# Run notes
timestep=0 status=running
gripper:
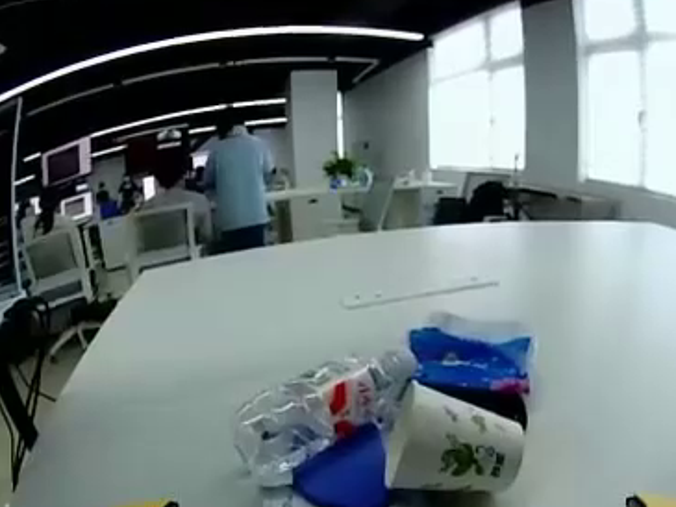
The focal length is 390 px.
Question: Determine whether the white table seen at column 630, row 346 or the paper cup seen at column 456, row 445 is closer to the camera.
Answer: the paper cup

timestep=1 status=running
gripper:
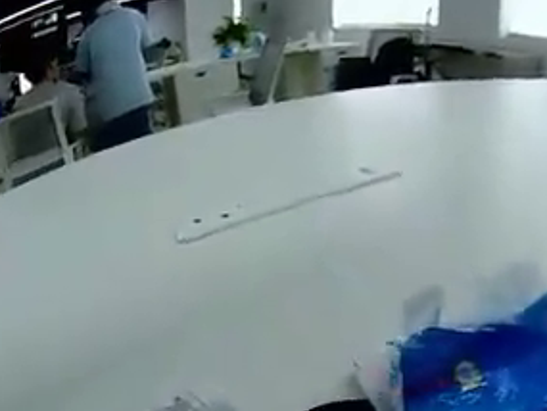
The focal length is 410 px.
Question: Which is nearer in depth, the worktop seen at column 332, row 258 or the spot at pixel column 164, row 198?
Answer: the worktop seen at column 332, row 258

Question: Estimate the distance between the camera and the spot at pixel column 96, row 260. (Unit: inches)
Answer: roughly 17.3 inches

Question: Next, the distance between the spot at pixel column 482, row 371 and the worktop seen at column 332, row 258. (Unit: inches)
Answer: roughly 7.6 inches

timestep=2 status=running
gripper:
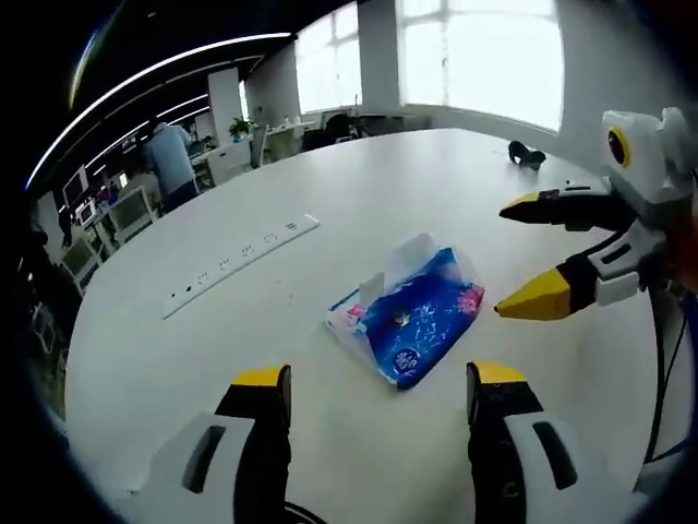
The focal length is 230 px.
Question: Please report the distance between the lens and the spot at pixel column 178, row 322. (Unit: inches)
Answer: roughly 8.6 inches

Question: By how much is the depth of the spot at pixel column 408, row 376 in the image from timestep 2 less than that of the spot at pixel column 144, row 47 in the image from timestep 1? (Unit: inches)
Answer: 91.5 inches

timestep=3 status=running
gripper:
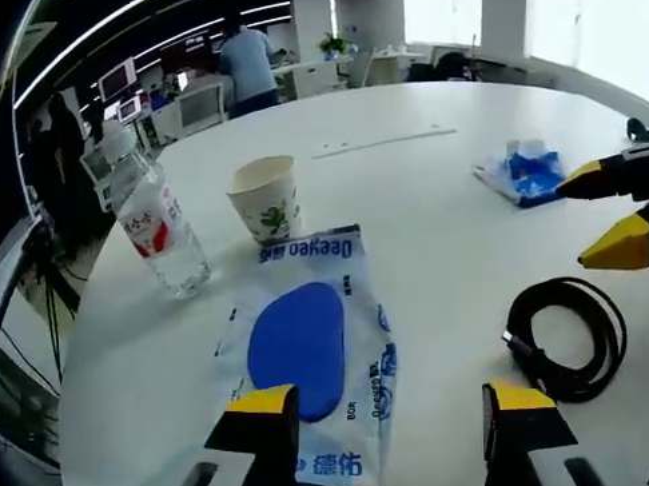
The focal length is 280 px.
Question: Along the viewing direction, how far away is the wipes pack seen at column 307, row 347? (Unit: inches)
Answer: roughly 7.5 inches

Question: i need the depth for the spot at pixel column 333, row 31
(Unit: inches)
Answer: roughly 177.5 inches

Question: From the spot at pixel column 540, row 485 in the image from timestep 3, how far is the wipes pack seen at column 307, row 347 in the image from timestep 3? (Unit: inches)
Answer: roughly 6.7 inches

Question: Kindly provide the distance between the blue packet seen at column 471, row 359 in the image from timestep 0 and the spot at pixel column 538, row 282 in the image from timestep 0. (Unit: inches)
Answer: roughly 15.9 inches

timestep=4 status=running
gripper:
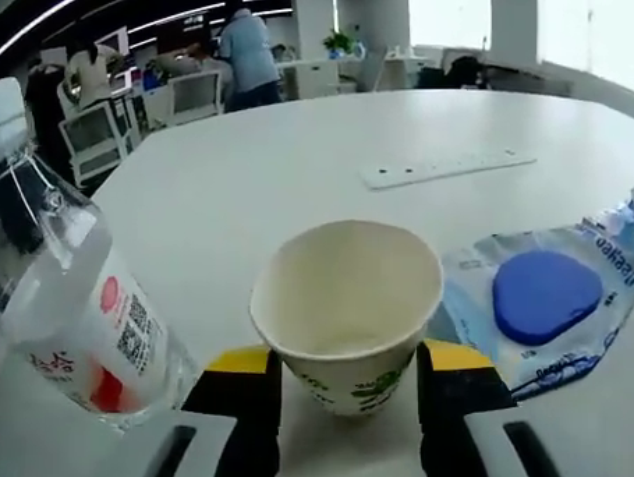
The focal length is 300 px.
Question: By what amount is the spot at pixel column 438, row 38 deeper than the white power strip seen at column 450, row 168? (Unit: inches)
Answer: roughly 103.8 inches

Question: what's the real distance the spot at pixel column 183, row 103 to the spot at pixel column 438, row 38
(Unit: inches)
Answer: roughly 127.5 inches

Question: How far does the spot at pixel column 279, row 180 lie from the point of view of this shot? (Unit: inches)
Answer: roughly 14.4 inches

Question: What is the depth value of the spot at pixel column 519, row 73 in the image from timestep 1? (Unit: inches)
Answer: roughly 81.0 inches

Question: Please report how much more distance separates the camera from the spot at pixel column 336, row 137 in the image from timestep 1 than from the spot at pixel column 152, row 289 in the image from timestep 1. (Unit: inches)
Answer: roughly 13.0 inches

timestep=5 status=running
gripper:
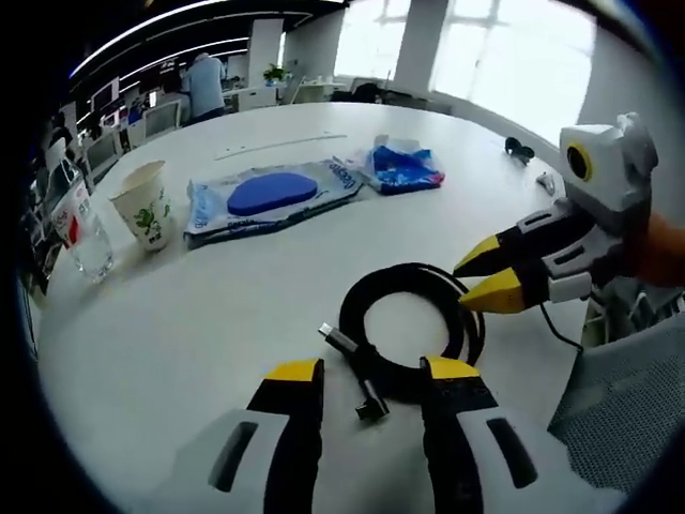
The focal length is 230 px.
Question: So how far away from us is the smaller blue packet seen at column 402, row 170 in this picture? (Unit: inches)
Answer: roughly 12.7 inches

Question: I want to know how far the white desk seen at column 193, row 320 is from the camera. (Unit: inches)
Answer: roughly 5.2 inches

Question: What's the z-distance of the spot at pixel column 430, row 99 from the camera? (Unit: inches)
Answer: roughly 81.3 inches

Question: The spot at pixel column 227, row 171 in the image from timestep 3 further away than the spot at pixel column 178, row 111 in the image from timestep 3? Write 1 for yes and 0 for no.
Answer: 0

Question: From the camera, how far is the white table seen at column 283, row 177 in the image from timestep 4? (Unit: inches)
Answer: roughly 14.6 inches

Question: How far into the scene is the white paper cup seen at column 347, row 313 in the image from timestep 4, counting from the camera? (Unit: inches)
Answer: roughly 5.6 inches

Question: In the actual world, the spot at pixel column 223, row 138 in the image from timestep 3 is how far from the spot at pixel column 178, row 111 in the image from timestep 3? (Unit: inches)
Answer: roughly 71.3 inches

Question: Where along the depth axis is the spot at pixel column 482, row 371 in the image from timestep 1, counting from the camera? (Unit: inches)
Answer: roughly 7.1 inches

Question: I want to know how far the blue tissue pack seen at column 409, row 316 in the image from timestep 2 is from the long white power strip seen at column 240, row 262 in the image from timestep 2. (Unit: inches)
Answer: roughly 10.1 inches

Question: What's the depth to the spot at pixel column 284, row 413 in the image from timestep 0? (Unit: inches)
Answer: roughly 10.4 inches

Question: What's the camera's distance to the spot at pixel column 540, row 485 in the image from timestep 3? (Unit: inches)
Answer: roughly 1.3 inches

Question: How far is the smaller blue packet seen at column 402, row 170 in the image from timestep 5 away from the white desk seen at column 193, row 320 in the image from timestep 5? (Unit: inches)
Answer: roughly 12.9 inches

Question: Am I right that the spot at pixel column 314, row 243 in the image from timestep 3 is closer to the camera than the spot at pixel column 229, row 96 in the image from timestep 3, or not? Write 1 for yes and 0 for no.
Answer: 1

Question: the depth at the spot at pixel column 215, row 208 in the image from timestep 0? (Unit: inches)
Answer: roughly 106.8 inches

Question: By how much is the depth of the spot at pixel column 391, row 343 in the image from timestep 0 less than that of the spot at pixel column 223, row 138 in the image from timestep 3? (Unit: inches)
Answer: 9.4 inches

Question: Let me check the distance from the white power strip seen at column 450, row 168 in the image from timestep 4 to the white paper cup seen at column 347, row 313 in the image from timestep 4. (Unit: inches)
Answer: roughly 11.6 inches

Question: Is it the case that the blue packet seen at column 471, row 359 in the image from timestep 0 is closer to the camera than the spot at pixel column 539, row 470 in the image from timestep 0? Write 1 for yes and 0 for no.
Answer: 0

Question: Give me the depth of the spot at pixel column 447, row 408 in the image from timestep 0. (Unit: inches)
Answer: roughly 8.8 inches

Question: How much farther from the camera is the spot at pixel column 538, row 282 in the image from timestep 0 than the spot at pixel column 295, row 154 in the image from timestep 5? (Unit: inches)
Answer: 13.1 inches

